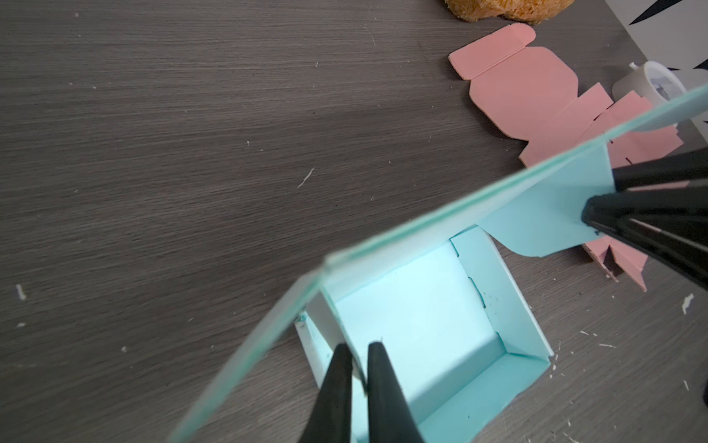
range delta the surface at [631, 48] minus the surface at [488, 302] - 24.5 centimeters
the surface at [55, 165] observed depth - 18.7 centimeters
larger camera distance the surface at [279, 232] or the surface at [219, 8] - The surface at [219, 8]
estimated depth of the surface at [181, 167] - 20.8 centimeters
